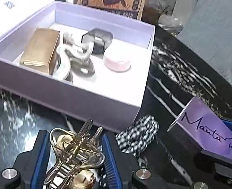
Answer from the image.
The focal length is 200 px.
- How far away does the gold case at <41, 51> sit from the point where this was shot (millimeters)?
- 273 mm
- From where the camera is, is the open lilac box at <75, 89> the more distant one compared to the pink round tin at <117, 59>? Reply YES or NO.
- NO
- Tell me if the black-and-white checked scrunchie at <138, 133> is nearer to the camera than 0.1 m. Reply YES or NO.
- NO
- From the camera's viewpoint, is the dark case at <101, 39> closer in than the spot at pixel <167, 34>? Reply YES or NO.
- YES
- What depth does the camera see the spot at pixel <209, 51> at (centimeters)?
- 83.3 cm
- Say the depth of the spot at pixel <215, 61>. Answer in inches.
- 32.4 in
